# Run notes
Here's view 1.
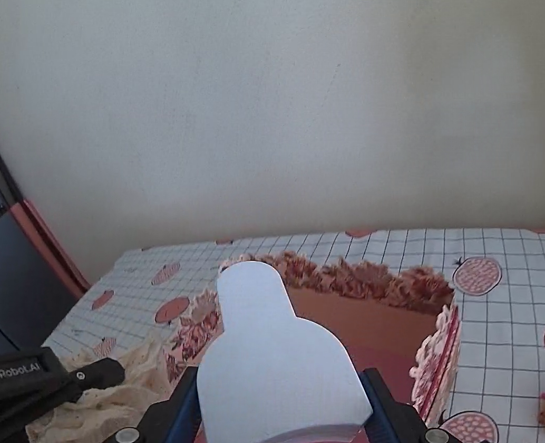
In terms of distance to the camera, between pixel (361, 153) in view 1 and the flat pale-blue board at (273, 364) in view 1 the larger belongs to pixel (361, 153) in view 1.
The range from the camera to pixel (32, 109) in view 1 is 87 centimetres.
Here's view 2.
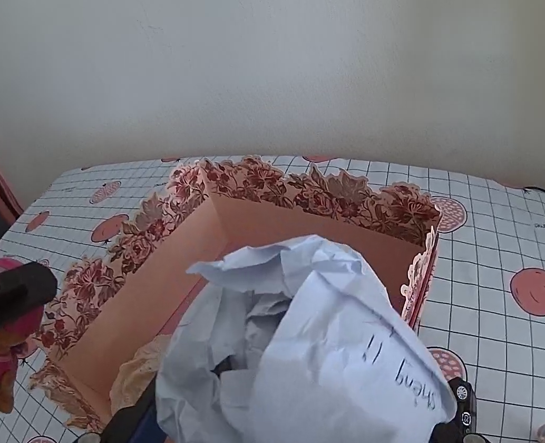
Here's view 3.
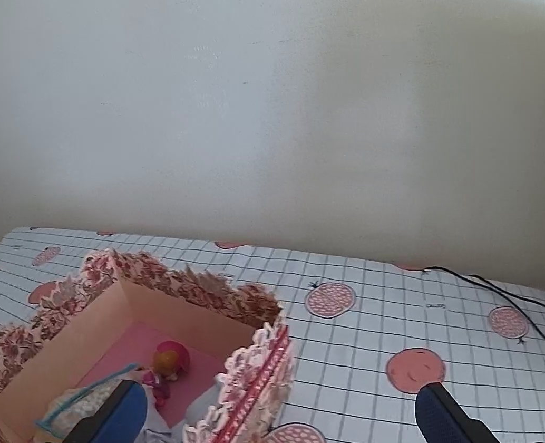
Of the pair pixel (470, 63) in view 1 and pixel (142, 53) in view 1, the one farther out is pixel (142, 53) in view 1.
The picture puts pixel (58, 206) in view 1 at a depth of 116 centimetres.
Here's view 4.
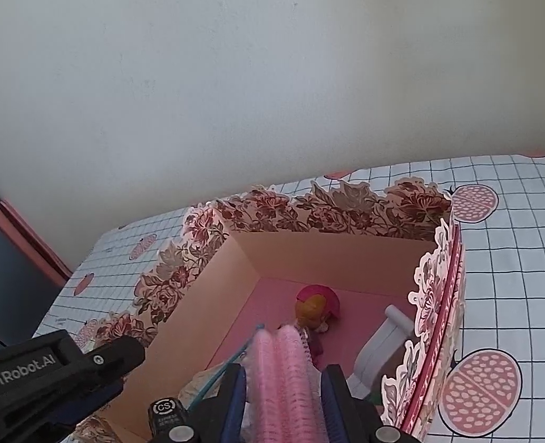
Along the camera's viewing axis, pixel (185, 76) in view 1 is 56 centimetres out.
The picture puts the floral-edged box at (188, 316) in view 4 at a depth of 29 centimetres.
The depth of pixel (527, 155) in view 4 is 33 centimetres.
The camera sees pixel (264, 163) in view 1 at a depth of 59 centimetres.
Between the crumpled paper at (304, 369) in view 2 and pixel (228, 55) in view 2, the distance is 53 centimetres.
